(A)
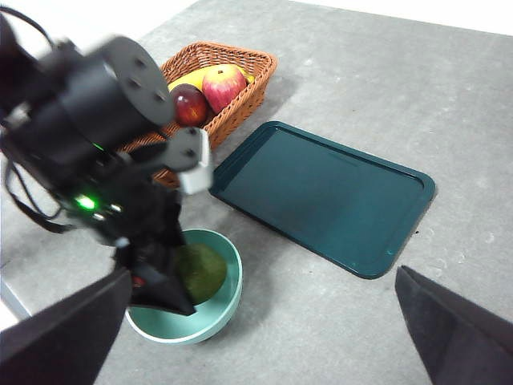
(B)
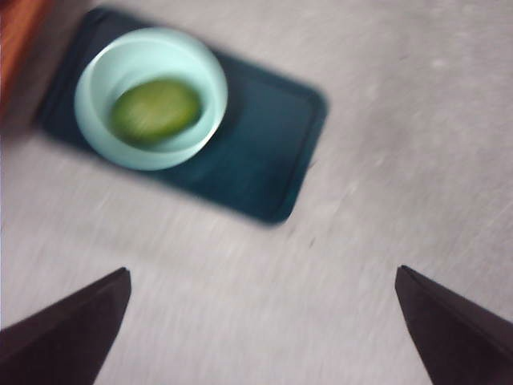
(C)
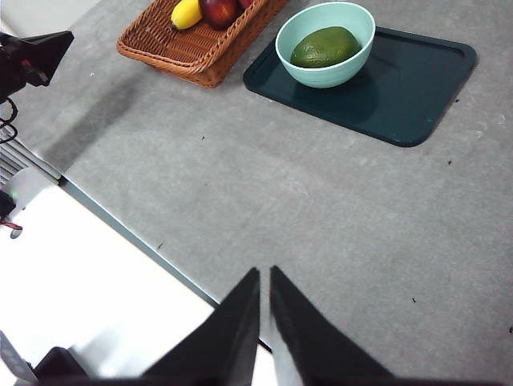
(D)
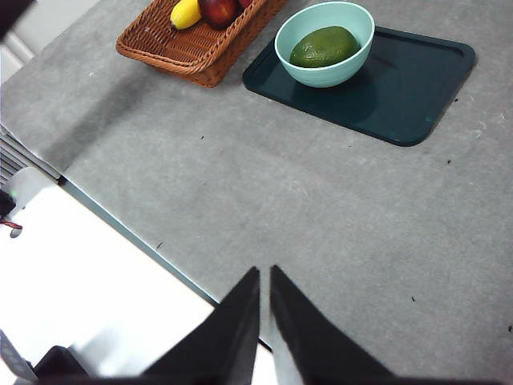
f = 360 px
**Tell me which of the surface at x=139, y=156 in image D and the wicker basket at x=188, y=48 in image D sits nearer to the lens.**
The surface at x=139, y=156 in image D

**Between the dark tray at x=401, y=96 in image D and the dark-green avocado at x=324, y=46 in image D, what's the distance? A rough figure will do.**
Approx. 4 inches

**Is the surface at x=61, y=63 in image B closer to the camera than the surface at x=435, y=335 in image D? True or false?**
False

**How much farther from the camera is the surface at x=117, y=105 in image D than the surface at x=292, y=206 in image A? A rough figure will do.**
5 inches

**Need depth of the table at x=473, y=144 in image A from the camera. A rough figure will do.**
Approx. 19 inches

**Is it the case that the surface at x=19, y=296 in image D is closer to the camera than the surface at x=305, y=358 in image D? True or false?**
False

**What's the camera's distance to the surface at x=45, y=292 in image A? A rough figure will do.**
Approx. 17 inches

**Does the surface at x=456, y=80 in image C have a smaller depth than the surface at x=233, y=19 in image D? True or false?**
True

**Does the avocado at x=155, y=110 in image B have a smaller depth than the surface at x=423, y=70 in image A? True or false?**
True

